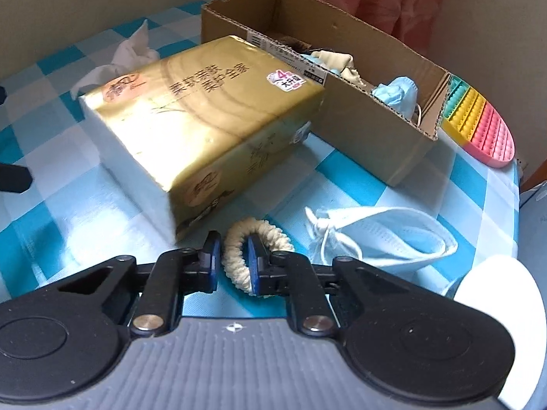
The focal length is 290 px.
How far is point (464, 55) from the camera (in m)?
0.704
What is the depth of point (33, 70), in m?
0.270
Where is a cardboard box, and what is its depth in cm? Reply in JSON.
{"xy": [352, 120], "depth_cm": 20.2}
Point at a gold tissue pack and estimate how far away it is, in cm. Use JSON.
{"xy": [185, 131], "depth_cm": 14.2}
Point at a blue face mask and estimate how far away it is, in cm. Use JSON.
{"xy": [399, 94], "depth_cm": 20.8}
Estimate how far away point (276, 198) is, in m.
0.197
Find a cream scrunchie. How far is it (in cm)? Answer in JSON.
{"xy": [273, 238], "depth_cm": 13.8}
